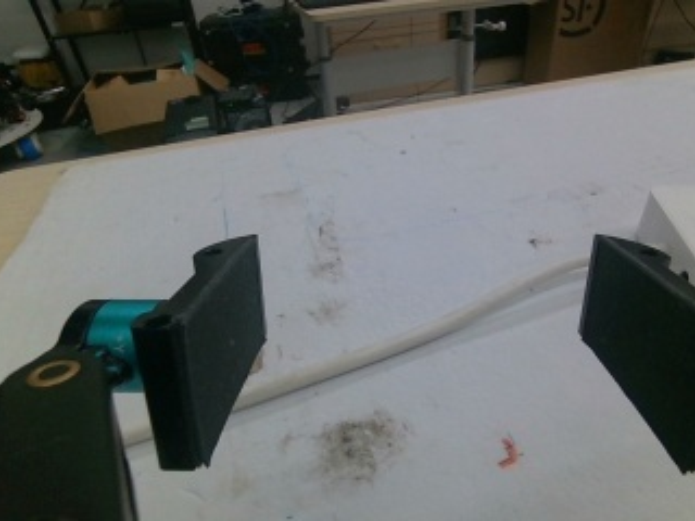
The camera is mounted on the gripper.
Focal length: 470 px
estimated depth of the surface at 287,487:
6.5 inches.
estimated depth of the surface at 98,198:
14.6 inches.
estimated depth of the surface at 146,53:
112.8 inches.
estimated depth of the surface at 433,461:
6.5 inches.
